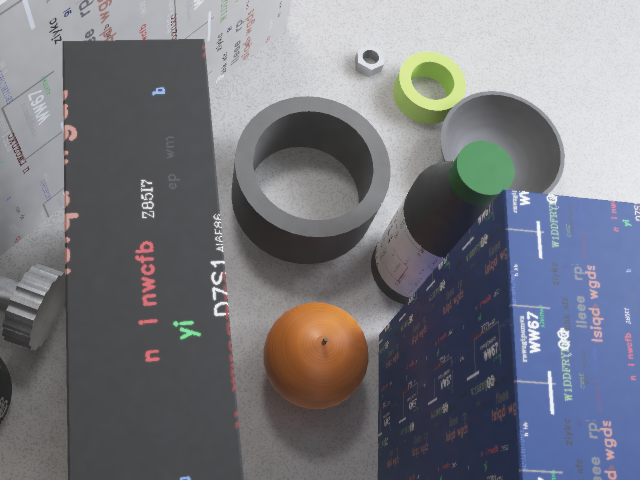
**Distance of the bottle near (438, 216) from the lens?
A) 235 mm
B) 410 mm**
B

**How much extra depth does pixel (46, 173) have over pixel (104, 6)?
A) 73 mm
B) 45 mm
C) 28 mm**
A

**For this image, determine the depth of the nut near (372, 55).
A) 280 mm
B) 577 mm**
B

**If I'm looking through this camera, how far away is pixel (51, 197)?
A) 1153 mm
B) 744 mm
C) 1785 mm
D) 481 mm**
D

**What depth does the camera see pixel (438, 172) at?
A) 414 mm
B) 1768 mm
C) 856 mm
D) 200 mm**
A

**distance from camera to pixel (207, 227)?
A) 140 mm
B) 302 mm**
B

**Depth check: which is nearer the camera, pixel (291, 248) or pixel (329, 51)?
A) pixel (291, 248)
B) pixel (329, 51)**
A

